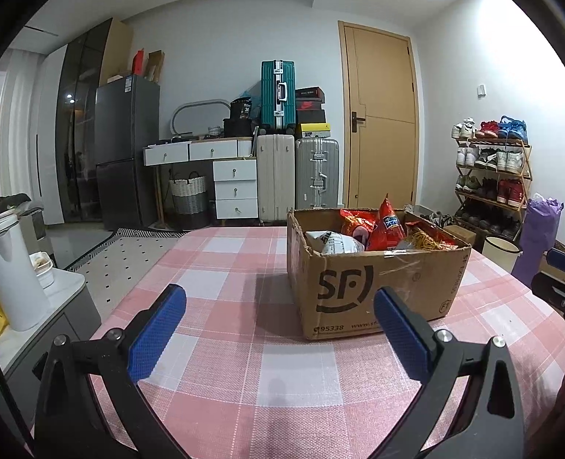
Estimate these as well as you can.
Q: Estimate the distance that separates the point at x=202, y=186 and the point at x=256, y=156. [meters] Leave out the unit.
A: 0.65
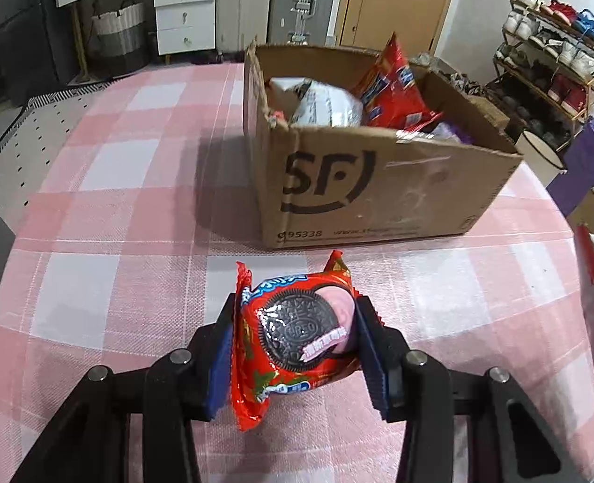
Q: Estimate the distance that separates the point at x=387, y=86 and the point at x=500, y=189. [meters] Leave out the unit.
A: 0.15
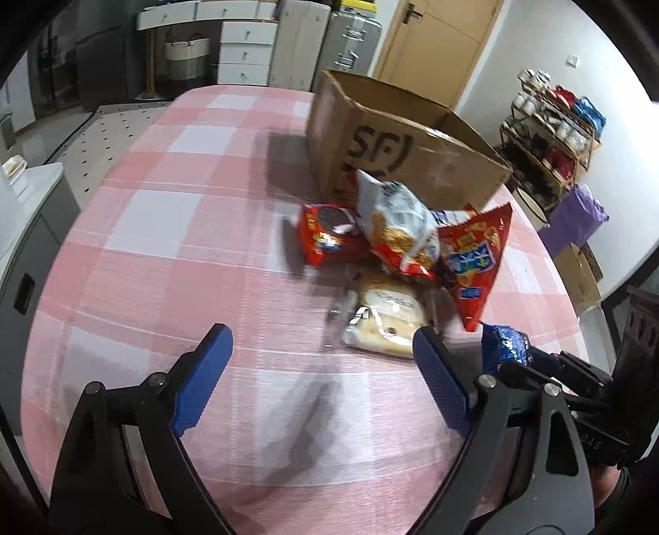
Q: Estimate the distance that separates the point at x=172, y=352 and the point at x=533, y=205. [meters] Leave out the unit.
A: 1.83
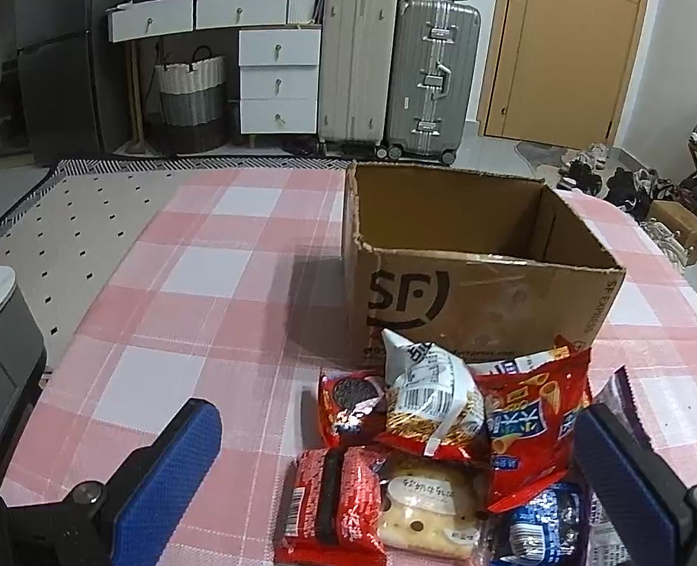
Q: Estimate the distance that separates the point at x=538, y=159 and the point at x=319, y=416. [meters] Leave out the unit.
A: 2.77
